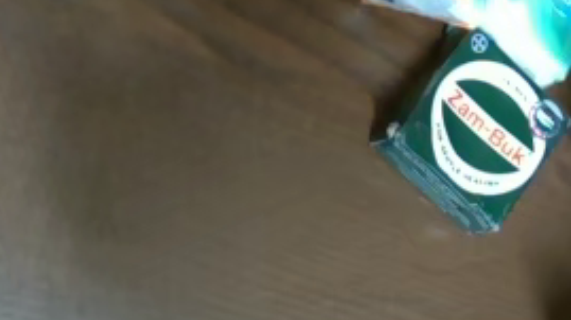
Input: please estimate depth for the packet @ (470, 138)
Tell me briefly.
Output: Roughly 0.28m from the viewpoint.
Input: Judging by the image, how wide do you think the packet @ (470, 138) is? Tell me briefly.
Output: roughly 0.06m
